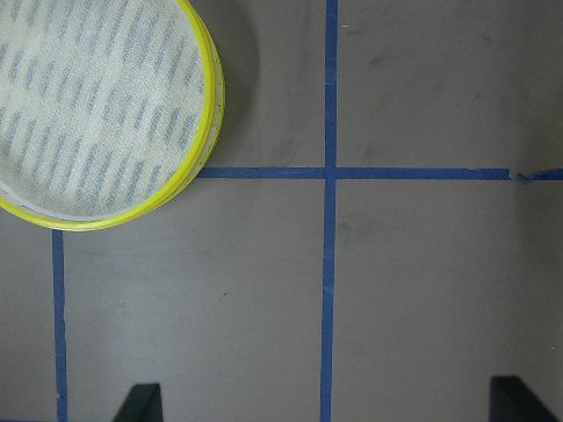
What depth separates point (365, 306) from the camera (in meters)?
0.48

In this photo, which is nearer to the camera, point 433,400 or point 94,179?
point 94,179

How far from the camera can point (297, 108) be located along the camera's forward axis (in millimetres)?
458

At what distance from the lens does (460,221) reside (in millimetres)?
464

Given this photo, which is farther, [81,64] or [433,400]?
[433,400]

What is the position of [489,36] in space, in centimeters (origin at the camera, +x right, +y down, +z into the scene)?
(17.4, -14.6, 44.3)

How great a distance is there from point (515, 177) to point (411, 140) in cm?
9.5

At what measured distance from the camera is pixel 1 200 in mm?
416

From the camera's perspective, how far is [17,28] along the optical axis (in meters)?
0.43

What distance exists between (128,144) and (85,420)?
262 millimetres

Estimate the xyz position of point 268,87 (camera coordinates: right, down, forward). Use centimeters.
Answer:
(-1.1, -10.6, 45.7)

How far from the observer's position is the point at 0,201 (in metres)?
0.41

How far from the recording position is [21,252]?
1.596 feet

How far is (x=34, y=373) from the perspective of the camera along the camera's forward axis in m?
0.50

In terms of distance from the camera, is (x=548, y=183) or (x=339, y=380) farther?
(x=339, y=380)

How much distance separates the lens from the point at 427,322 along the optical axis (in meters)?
0.48

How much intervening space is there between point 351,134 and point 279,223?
100mm

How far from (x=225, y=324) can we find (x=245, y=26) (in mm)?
262

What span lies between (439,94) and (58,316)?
39.1 cm

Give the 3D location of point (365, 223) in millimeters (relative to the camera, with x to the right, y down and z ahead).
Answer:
(73, 11, 468)

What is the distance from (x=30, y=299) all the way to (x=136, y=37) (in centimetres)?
25.4
